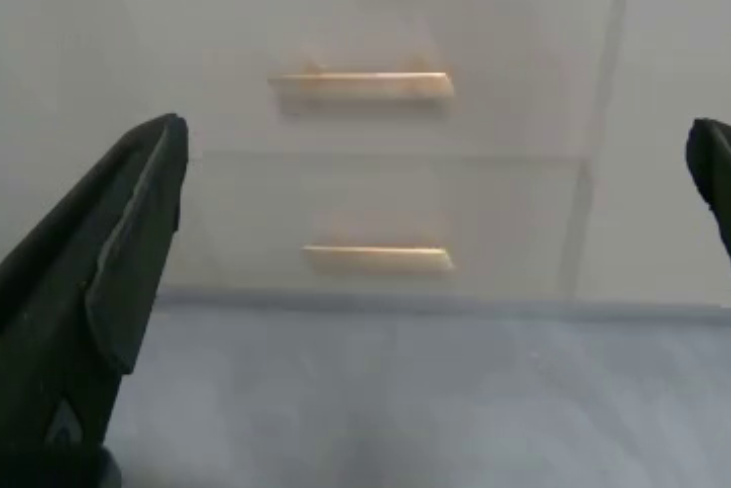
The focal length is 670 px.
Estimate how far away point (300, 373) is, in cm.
79.5
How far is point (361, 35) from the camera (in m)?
0.527
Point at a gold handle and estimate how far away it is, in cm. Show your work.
Location: (371, 258)
Edges: (306, 257), (450, 261)
Size in the image = sqrt((450 - 306)^2 + (261 - 257)^2) = 144 px
Physical size ≈ 15.5 cm
Depth = focal length * physical size / size in the image = 670 * 15.5 / 144 = 72.1 cm
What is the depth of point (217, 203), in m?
0.675
